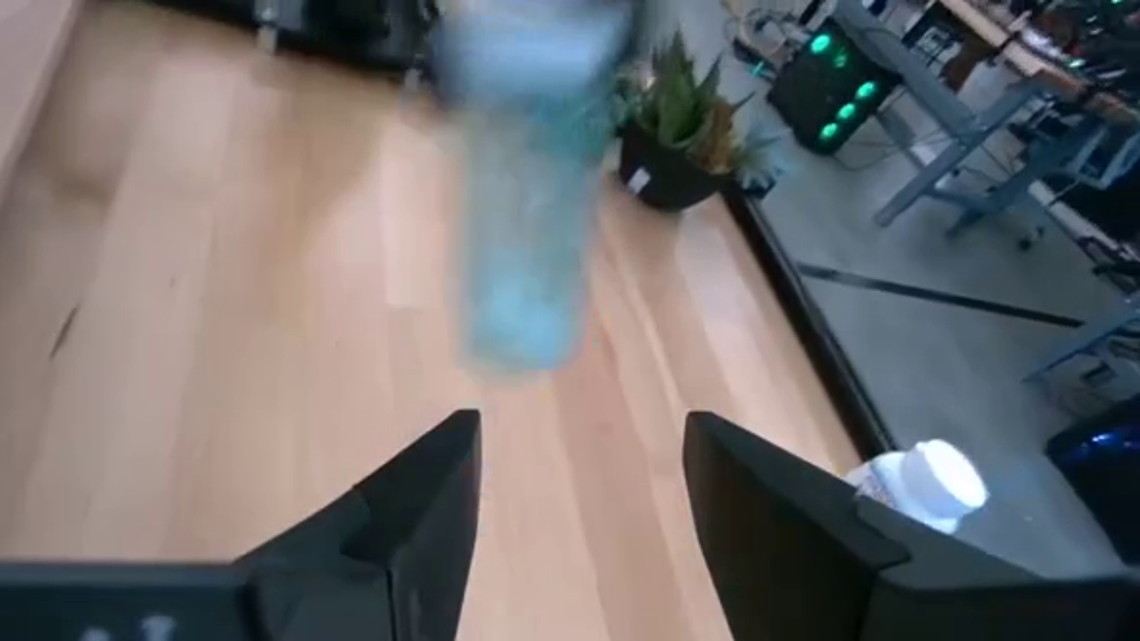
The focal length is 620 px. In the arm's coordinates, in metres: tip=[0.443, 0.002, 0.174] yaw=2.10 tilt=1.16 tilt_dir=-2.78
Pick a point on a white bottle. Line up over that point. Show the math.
White bottle: pixel (923, 482)
Where the gripper would land: below the picture
Gap right in the picture ≈ 0.264 m
Gap up in the picture ≈ 0.115 m
Picture right, in the arm's axes = (cos(yaw), sin(yaw)) = (cos(2.10), sin(2.10)) = (-0.505, 0.863)
Picture up, in the arm's axes = (-sin(yaw), cos(yaw)) = (-0.863, -0.505)
Move = gap right × picture right + gap up × picture up = 0.264 × (-0.505, 0.863) + 0.115 × (-0.863, -0.505) = (-0.233, 0.170) m
New position = tip + move = (0.443, 0.002) + (-0.233, 0.170) = (0.210, 0.172) m
Length of the move = √((-0.233)² + 0.170²) = 0.288 m
Lined up to begin with (within 0.02 m)? 0.288 ≥ 0.02, so no
